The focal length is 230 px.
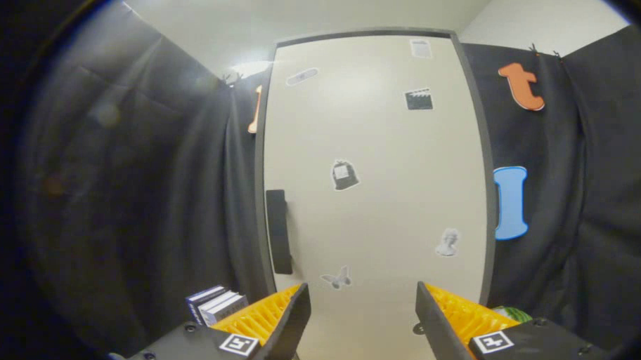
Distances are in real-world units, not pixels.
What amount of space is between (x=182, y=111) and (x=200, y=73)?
0.248 meters

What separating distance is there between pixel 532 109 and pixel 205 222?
1.224 meters

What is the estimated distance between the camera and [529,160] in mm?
477

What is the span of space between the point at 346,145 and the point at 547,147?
26.58 inches

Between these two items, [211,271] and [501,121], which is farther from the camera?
[211,271]

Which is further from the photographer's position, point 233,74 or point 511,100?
point 233,74

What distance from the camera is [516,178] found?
48.8 centimetres

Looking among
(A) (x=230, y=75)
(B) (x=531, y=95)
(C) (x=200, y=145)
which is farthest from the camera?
(A) (x=230, y=75)

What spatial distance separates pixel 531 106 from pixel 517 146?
177 mm

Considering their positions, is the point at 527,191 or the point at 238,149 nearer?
the point at 527,191

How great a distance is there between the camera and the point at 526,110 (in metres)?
0.476

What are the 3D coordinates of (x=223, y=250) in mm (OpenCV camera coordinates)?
(-382, 296, 791)

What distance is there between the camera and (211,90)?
909 mm

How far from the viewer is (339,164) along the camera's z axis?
277mm

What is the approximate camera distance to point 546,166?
44.4cm

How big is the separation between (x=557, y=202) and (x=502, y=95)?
434 millimetres

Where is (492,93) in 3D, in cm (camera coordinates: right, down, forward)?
(52.3, -33.7, 53.5)

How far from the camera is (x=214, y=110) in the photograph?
2.978 feet

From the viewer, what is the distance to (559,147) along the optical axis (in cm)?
40.9

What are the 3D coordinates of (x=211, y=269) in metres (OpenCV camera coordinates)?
(-0.435, 0.373, 0.751)

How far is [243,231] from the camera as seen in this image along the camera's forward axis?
0.784m

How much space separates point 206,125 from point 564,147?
1314 mm

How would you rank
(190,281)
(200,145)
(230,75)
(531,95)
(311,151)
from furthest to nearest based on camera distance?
(230,75), (200,145), (190,281), (531,95), (311,151)
